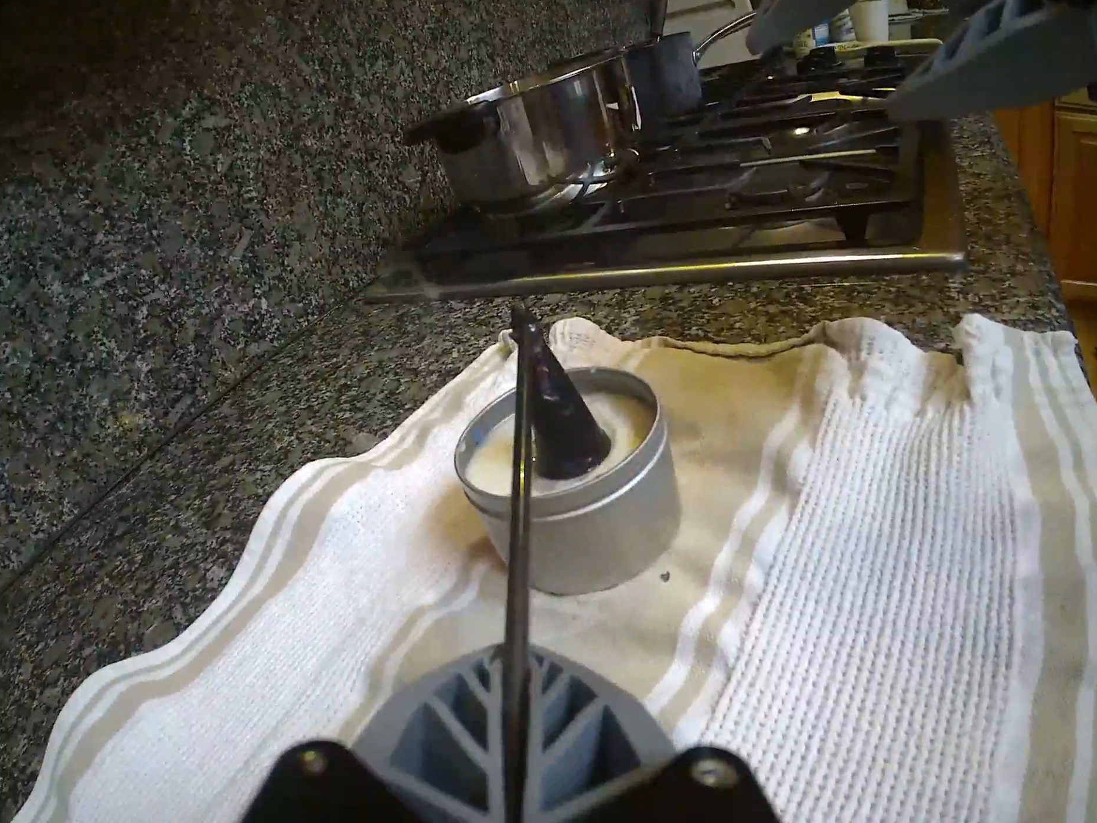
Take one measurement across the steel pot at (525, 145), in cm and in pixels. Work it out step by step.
Real span ≈ 18.5 cm
Opposite edges: (445, 175), (636, 105)
Span in the image = √((636 − 445)² + (175 − 105)²) = 203 px
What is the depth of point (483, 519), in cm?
21.1
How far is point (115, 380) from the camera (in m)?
0.442
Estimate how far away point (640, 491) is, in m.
0.193
